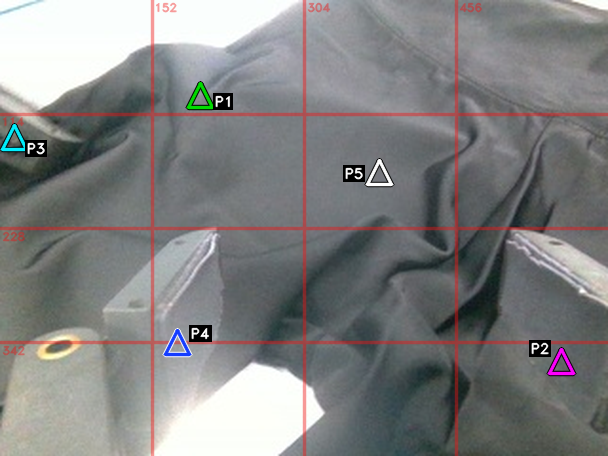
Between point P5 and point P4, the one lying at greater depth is point P5.
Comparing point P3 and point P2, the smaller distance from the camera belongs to point P2.
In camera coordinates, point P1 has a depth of 223 mm.
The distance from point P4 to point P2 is 70 mm.
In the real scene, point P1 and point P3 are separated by 87 mm, point to point.
